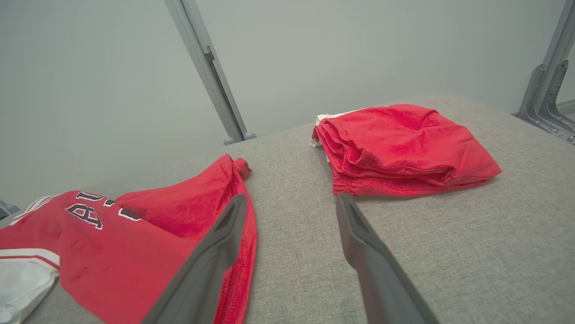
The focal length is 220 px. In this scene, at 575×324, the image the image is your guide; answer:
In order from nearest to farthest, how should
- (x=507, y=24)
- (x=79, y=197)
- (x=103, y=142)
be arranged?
(x=79, y=197) → (x=507, y=24) → (x=103, y=142)

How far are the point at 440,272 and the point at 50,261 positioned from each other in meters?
0.391

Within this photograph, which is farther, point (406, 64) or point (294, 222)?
point (406, 64)

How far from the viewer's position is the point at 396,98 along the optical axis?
700 millimetres

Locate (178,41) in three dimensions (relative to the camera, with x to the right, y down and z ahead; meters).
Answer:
(-0.282, -0.361, 0.567)

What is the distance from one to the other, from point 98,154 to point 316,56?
0.782m

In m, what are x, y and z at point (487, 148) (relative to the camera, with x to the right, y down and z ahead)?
(0.233, -0.037, 0.252)

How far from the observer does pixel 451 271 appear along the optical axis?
15.9 centimetres

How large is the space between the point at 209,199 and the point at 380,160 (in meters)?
0.188

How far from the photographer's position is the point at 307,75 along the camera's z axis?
644 millimetres

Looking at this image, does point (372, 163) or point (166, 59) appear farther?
point (166, 59)

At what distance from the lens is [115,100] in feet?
2.103

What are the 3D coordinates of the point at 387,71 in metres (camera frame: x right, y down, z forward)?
(0.293, -0.322, 0.649)

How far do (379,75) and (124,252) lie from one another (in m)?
0.727

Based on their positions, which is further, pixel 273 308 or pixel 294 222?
pixel 294 222

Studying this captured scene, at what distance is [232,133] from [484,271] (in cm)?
71.6

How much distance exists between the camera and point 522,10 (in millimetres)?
554

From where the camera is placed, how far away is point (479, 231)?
0.579 feet

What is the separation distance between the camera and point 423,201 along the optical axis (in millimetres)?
209

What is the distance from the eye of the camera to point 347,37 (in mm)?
587

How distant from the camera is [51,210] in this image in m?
0.278

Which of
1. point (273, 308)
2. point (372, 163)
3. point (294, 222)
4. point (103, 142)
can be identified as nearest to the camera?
point (273, 308)

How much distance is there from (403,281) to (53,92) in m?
0.933
